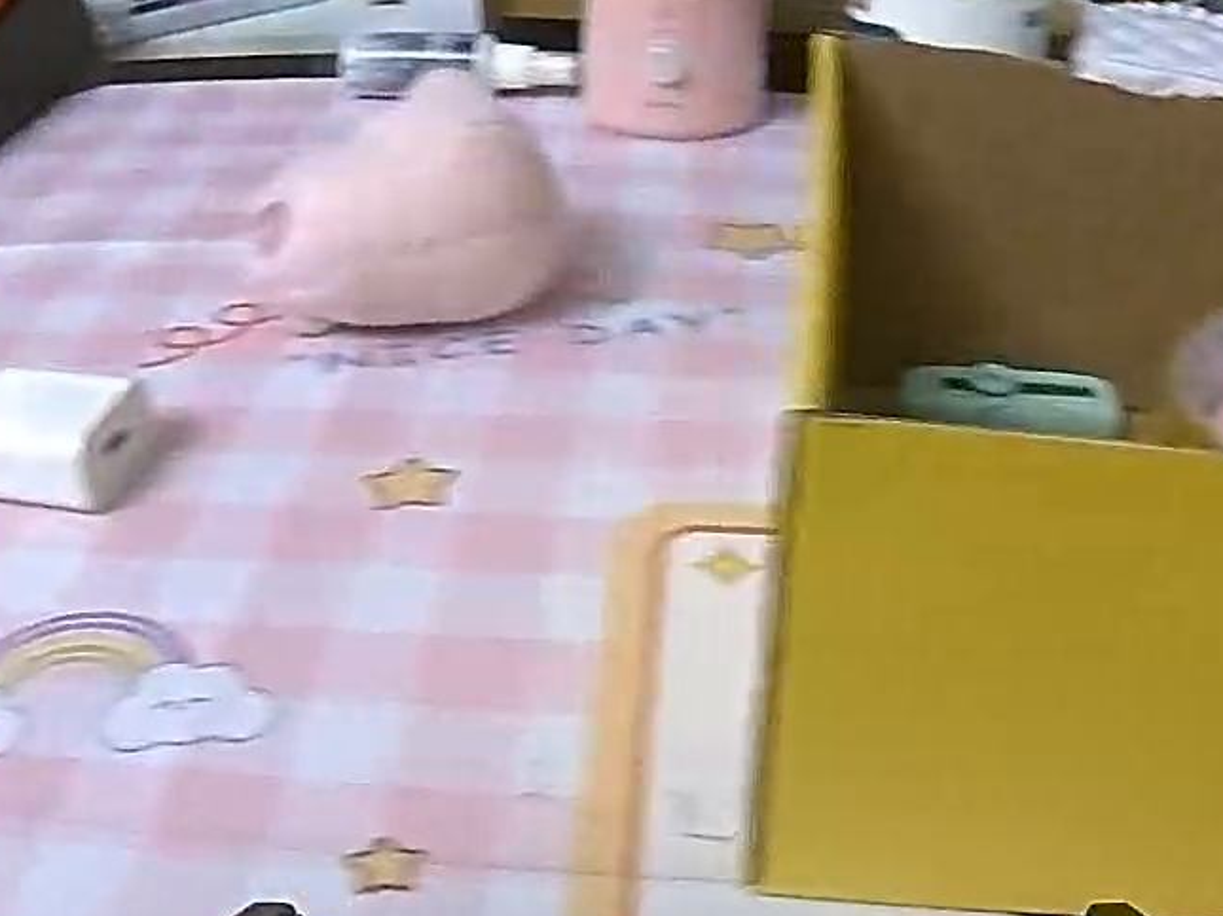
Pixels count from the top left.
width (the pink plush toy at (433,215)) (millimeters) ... 99
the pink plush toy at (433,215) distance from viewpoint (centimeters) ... 43.4
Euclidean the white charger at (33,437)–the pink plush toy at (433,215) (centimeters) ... 14.3
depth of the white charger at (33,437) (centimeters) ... 37.9
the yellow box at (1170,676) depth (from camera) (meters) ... 0.241
